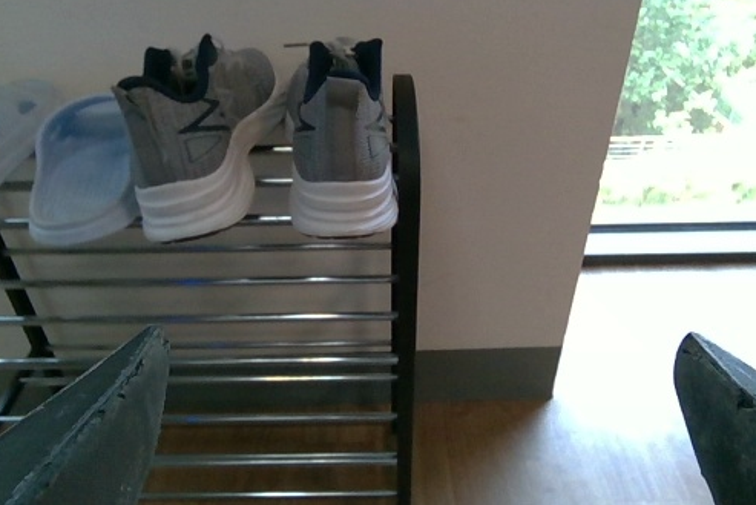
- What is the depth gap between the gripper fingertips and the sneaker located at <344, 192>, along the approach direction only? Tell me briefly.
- Around 298 mm forward.
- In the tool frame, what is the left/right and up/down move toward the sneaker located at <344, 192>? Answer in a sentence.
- The gripper should go 29 mm left and 131 mm down.
